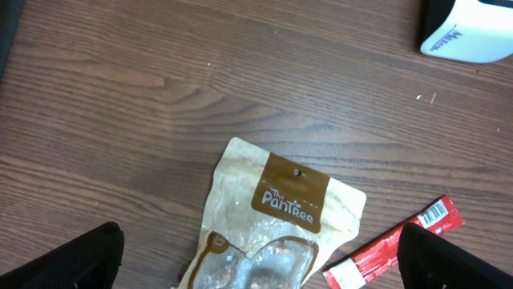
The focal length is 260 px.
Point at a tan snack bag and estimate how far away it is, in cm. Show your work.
Pixel: (282, 213)
Edges: (203, 212), (332, 252)
Apparent size = sqrt((332 - 203)**2 + (252 - 212)**2) = 135 px
Real size ~ 13.6 cm
Depth = focal length * real size / apparent size = 260 * 13.6 / 135 = 26.2 cm
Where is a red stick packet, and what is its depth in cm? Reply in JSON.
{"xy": [373, 259], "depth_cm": 26.7}
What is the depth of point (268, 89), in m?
0.287
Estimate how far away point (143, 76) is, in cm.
28.3
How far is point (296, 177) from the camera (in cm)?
27.1
